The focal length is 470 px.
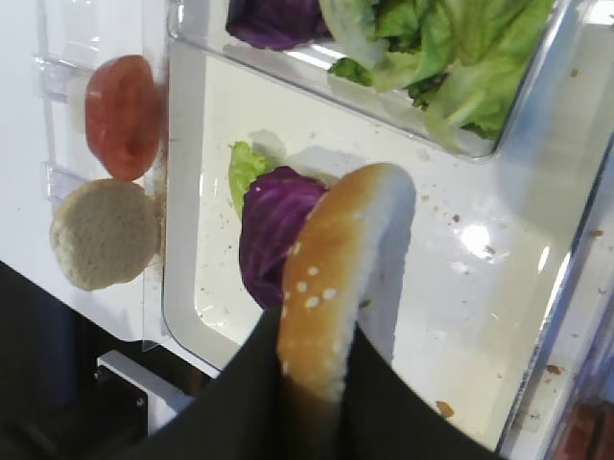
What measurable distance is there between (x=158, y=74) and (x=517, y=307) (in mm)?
279

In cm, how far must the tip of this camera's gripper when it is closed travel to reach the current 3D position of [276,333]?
2.1

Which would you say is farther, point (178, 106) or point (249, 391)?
point (178, 106)

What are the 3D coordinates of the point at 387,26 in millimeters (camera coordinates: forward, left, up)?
(219, -36, 88)

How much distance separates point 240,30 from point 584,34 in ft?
0.59

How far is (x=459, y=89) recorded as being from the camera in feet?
0.70

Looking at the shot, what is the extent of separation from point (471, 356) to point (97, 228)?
0.856ft

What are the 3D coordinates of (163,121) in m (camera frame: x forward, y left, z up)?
(0.347, 0.108, 0.070)

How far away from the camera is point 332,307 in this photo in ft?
0.28

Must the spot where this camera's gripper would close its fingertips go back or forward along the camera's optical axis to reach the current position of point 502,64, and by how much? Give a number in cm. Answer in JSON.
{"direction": "forward", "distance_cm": 7.1}

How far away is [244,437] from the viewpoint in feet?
0.22

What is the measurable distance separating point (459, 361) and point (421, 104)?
5.70 inches

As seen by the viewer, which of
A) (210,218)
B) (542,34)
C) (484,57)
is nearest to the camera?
(542,34)

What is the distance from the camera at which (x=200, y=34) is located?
311 millimetres

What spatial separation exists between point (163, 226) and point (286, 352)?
313 millimetres

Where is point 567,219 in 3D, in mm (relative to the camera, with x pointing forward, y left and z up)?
(220, -120, -2)

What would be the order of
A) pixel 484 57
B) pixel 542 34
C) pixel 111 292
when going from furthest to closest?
1. pixel 111 292
2. pixel 484 57
3. pixel 542 34

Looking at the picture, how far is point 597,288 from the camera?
0.726 ft

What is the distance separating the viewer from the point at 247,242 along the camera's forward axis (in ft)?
0.90

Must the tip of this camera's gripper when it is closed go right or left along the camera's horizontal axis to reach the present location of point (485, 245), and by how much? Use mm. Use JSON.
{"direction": "right", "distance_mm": 91}

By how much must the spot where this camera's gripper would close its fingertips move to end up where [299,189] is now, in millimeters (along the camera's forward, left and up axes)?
(137, 5, 47)

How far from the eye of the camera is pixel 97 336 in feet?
1.84

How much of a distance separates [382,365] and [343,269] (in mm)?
20

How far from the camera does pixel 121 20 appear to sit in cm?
35.7

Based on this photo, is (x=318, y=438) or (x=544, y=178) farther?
(x=544, y=178)

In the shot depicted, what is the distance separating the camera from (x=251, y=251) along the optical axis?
0.27m
